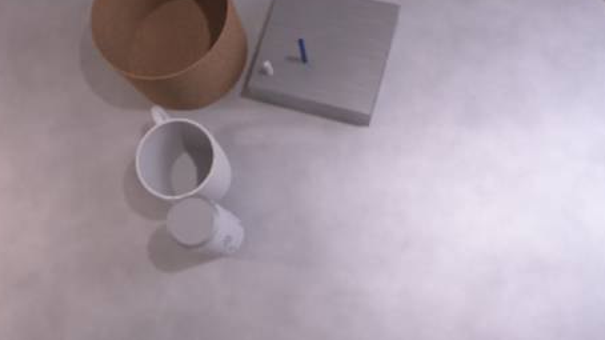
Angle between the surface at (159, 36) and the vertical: 90 deg
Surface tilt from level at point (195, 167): 0 deg
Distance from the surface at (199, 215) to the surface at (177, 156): 164 millimeters
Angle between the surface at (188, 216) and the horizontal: 0 deg
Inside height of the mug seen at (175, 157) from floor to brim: 97 millimeters
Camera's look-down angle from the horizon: 77 deg
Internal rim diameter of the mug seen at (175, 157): 82 millimeters
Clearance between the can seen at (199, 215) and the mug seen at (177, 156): 5 millimeters
